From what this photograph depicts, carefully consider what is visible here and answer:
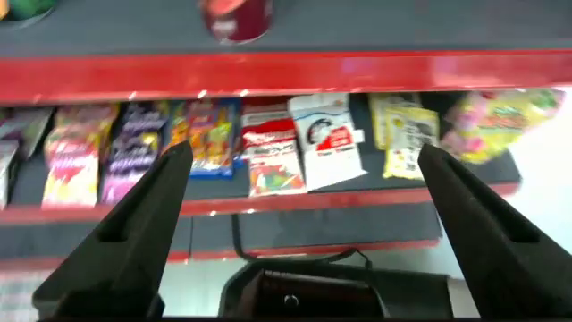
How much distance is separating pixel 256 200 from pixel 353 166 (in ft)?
0.754

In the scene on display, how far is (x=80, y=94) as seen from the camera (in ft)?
0.908

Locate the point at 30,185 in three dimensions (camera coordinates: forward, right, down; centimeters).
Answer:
(65.0, -57.1, 3.9)

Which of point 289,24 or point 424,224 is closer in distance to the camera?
point 289,24

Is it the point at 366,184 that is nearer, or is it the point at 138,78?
the point at 138,78

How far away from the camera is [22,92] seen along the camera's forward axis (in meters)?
0.274

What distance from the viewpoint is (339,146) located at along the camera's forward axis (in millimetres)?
655

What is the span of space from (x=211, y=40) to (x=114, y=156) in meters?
0.519

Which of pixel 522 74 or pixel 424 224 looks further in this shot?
pixel 424 224

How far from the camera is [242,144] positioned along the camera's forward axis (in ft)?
2.170

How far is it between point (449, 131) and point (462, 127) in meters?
0.044

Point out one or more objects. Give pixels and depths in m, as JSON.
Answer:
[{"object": "white bag", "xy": [326, 142], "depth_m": 0.653}]

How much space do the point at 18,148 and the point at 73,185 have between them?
16.6 centimetres

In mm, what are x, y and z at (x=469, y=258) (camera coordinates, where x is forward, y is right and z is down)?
(89, 57, 28)

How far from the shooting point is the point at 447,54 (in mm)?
266

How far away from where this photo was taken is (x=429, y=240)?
3.446ft

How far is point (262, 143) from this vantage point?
25.39 inches

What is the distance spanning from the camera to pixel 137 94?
0.915 feet
